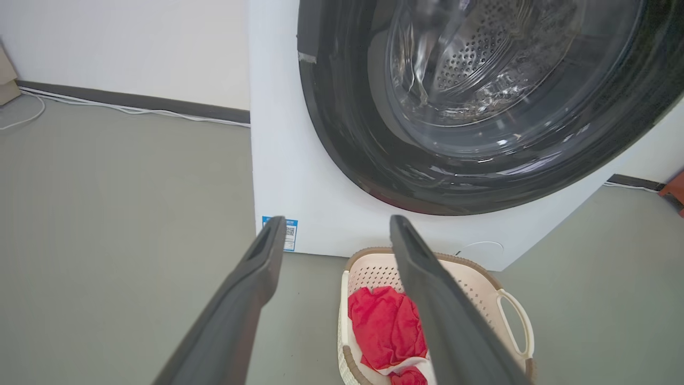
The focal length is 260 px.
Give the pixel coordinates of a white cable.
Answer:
[133, 110]

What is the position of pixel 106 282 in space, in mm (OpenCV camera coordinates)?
(-508, 172, 555)

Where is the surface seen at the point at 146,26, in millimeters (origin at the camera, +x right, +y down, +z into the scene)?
(-717, -652, 941)

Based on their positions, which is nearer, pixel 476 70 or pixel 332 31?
pixel 332 31

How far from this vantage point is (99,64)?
104.1 cm

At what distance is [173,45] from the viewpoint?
987mm

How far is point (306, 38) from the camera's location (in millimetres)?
295

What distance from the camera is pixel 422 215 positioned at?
537 mm

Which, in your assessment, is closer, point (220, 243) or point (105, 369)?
point (105, 369)

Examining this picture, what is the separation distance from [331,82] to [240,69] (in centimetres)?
88.7

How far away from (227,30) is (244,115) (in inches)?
12.44

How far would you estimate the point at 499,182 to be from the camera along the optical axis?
44.8cm

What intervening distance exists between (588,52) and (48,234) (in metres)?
1.109

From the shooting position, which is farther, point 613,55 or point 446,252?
point 446,252

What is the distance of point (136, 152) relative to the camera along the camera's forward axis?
89.3 cm

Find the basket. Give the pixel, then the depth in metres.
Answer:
(480, 278), 0.527 metres

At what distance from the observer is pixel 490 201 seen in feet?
1.518

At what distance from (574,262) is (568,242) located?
0.100 meters

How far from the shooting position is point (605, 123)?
36.4cm
